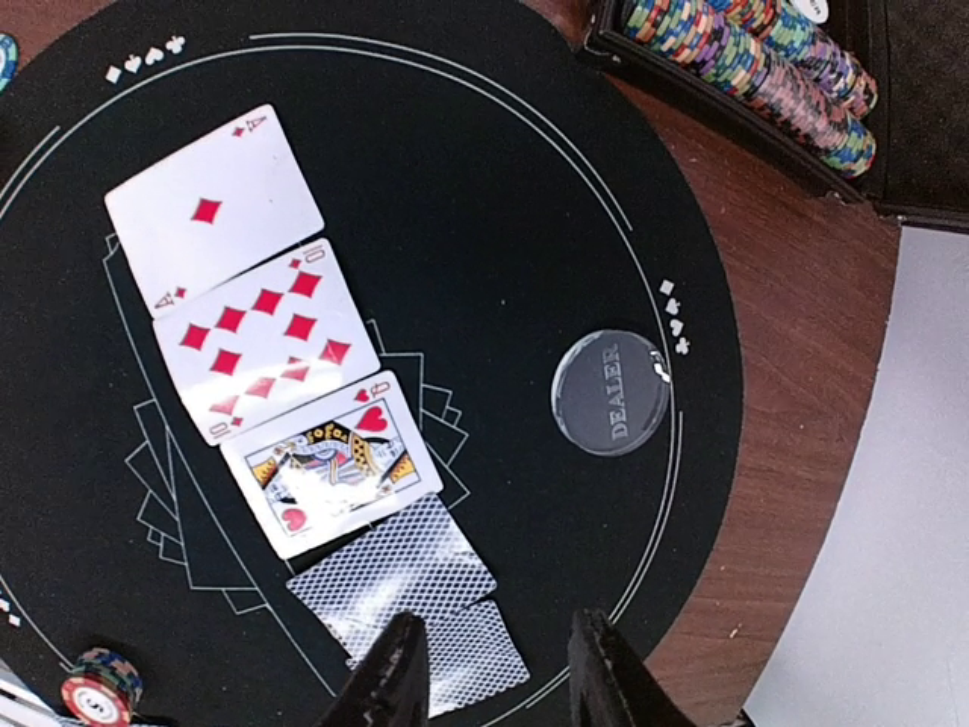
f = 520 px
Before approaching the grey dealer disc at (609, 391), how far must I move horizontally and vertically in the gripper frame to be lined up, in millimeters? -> Right: 55 mm, then down: 23 mm
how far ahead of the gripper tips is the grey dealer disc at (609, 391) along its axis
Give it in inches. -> ~6.0 in
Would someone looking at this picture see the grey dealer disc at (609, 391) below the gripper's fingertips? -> No
